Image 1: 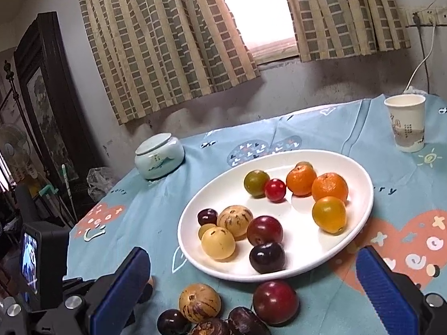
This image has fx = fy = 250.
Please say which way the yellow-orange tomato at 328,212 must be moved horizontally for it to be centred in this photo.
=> left
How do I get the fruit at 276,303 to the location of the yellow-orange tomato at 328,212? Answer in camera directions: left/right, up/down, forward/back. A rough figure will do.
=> 6 cm right, 7 cm up, 7 cm forward
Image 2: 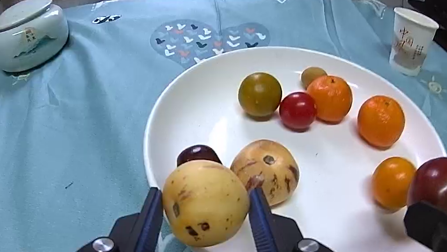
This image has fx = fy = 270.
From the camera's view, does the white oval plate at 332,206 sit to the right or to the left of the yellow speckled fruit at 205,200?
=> right
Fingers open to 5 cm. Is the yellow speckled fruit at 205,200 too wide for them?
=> no
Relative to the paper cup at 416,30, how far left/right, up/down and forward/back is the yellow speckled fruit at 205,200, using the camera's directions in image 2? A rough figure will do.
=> 28 cm left, 15 cm down, 16 cm back
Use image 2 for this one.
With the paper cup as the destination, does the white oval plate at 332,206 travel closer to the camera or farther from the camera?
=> farther
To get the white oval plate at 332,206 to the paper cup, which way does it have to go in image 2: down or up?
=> up
